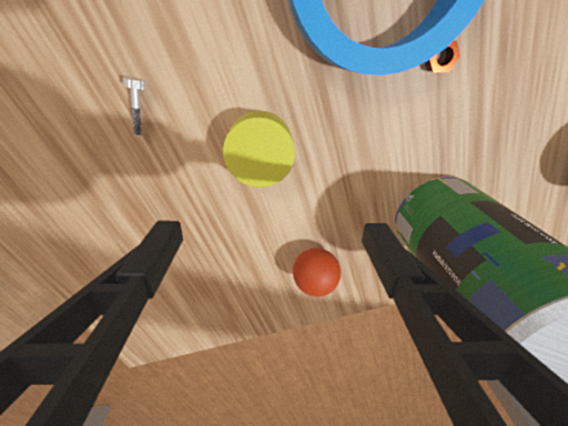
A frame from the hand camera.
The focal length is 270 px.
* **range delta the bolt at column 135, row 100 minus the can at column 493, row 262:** 33 mm
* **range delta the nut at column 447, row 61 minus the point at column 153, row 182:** -38 mm
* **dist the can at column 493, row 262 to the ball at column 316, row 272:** 108 mm
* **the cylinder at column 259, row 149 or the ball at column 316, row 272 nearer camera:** the cylinder
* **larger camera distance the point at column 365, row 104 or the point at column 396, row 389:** the point at column 396, row 389
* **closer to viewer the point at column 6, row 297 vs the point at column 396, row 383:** the point at column 6, row 297
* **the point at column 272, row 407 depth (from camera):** 1954 mm
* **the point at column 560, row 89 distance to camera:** 179 mm
